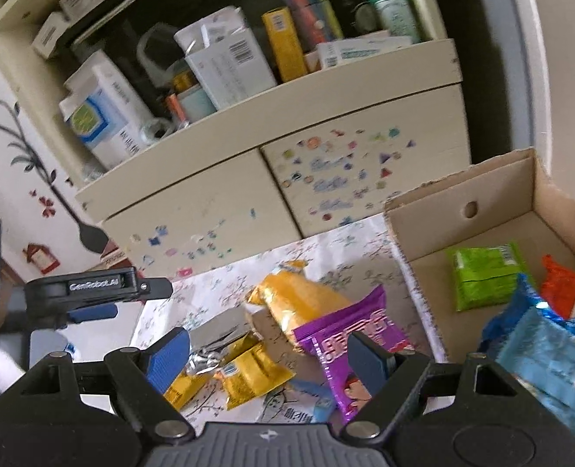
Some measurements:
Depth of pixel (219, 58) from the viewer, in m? 0.313 m
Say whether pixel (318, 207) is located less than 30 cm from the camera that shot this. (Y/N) N
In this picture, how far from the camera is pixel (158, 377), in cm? 9.4 cm
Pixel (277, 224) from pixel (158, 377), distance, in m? 0.358 m
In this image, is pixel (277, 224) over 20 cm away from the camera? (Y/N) Y
